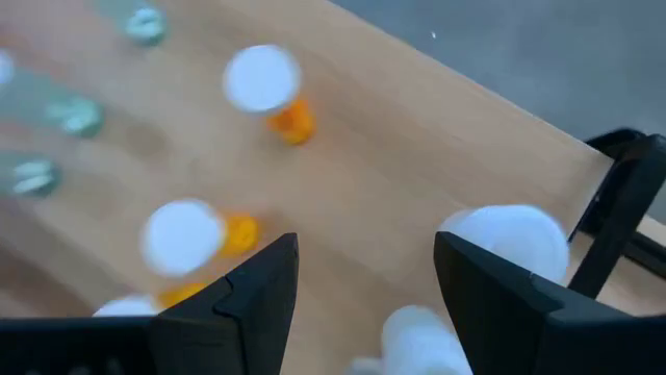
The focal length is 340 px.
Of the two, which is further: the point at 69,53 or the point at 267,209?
the point at 69,53

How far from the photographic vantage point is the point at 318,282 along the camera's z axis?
0.176m

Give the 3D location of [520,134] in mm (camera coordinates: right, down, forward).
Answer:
(95, -28, 175)

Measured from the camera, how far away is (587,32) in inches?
37.22

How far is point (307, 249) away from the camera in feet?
0.587

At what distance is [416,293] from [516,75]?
967mm

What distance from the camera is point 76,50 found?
20.7cm

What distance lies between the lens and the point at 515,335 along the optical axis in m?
0.066

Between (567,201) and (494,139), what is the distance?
0.157ft

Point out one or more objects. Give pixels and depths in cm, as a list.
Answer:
- orange bottles (264, 89): 12.4 cm

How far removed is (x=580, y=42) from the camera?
944 mm

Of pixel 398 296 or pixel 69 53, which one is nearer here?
pixel 398 296

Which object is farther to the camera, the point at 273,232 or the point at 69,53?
the point at 69,53

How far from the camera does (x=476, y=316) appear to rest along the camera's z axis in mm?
81

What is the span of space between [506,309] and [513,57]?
106.9 centimetres

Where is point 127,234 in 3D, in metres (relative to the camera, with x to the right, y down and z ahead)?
(-0.118, 0.026, 0.186)

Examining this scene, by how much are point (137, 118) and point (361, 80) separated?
0.134 metres

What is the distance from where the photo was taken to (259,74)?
12.5cm
